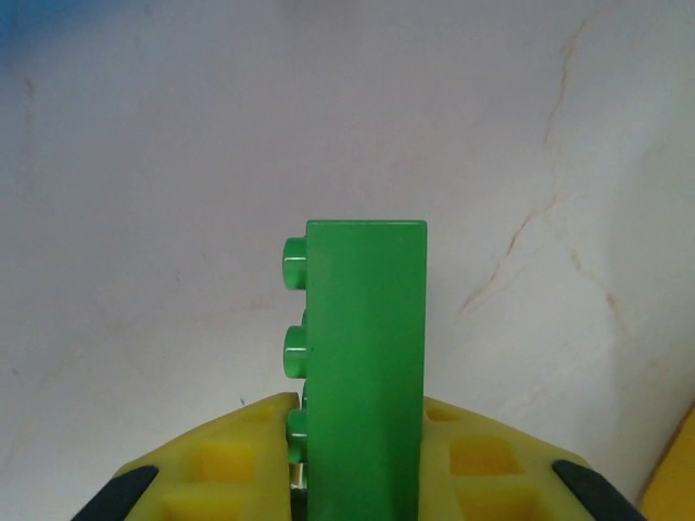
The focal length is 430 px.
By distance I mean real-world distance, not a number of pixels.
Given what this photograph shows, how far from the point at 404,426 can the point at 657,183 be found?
11.3cm

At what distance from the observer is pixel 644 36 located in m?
0.125

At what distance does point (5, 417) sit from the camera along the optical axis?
0.440 ft

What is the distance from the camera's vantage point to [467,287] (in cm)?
12.9

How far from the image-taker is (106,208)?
0.429 ft

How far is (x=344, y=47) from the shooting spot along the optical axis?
12.7 cm

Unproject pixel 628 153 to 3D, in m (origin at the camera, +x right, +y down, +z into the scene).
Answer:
(0.084, -0.032, 0.126)

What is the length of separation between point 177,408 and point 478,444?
0.324 ft

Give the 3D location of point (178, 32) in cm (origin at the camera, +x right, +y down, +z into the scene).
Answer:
(-5.1, -6.9, 12.8)

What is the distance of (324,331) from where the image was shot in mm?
69

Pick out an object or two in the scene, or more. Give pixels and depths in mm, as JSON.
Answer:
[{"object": "green lego", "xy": [364, 347], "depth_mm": 68}]

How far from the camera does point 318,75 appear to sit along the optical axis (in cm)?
12.8

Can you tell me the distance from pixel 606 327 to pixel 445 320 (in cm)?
4.9

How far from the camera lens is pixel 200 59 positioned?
12.8 cm

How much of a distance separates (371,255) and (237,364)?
8.2 cm
